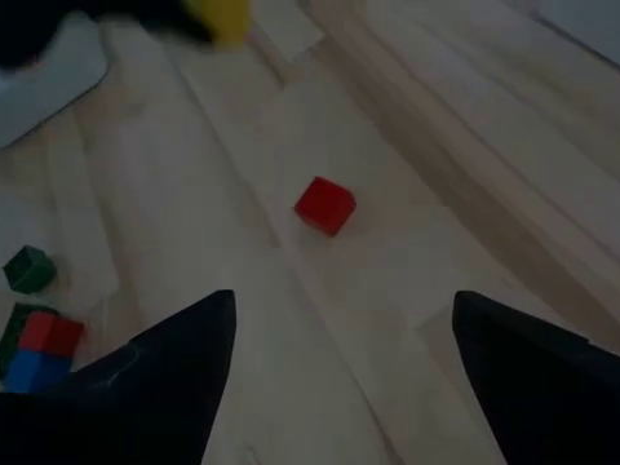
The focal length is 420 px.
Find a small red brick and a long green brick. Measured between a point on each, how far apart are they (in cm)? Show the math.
Small red brick: at (326, 204), depth ≈ 29.3 cm
Long green brick: at (8, 346), depth ≈ 34.1 cm
Offset in the image plane ≈ 28.3 cm
Depth offset = 34.1 - 29.3 = 4.8 cm
Total distance = sqrt(offset in the image plane^2 + depth offset^2) = sqrt(28.3^2 + 4.8^2) = 28.7 cm
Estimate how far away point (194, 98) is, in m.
0.422
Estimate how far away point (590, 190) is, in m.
0.255
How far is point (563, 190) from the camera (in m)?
0.261
